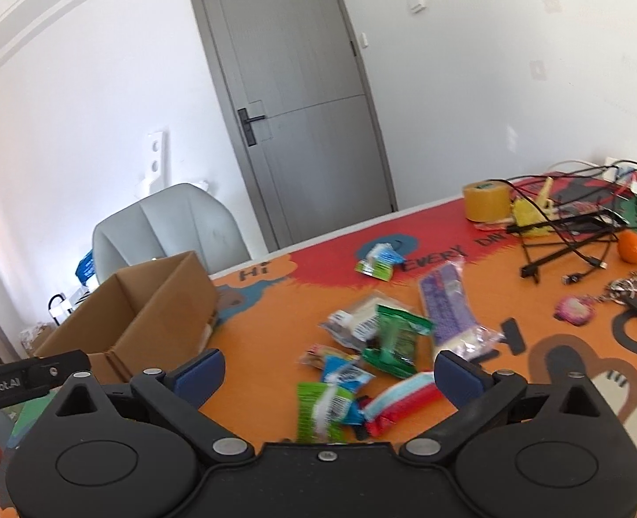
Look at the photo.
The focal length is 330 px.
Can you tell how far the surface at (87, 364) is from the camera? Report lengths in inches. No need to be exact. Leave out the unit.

6

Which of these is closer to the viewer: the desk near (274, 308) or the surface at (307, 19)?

desk near (274, 308)

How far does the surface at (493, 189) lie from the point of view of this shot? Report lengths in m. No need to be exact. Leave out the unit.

0.43

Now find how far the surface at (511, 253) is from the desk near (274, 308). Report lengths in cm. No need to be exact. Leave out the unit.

30

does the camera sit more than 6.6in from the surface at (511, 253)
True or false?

True.

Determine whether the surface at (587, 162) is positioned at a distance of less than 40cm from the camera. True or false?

False.

